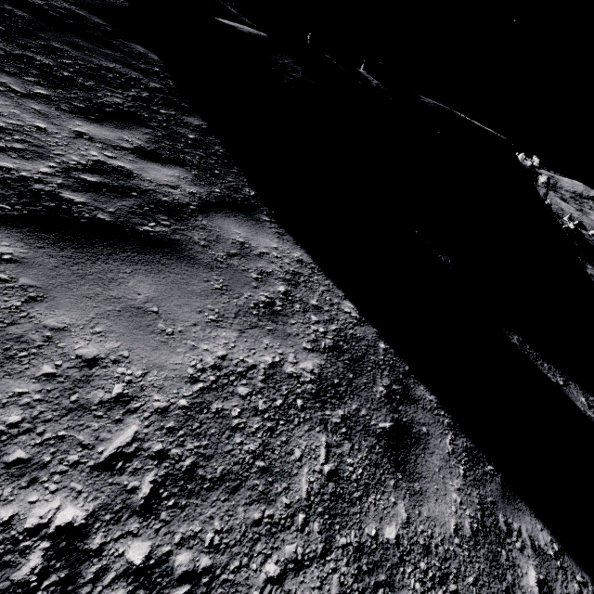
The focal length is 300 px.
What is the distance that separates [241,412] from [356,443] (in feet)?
2.65

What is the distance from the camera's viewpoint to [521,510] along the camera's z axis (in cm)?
220

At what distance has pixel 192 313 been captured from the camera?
7.04 ft

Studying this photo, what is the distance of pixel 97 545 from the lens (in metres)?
1.13

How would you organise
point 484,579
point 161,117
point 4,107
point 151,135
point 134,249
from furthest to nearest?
point 161,117 > point 151,135 > point 4,107 > point 134,249 > point 484,579

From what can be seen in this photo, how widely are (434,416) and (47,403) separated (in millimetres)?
2639

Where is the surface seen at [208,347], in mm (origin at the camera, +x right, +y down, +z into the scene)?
(-593, 338, 1986)

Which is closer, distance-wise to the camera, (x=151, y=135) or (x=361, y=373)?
(x=361, y=373)

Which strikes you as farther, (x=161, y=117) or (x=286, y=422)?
(x=161, y=117)

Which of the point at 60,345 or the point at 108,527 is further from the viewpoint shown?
the point at 60,345

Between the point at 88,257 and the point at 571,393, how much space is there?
5981mm

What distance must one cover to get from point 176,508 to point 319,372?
1247 millimetres

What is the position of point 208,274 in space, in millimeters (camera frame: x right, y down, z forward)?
(-757, -194, 2537)

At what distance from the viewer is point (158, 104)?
4.80 m

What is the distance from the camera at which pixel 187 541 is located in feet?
4.10

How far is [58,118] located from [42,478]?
12.8 ft

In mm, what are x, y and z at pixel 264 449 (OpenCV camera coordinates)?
(-180, 858, 1669)

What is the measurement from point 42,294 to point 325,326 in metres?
2.03

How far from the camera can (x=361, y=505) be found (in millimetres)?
1691

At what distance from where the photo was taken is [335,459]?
1.82 m

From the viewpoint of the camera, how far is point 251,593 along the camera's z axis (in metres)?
1.22

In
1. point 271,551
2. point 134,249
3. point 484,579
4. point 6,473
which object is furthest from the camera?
point 134,249

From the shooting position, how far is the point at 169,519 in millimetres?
1273
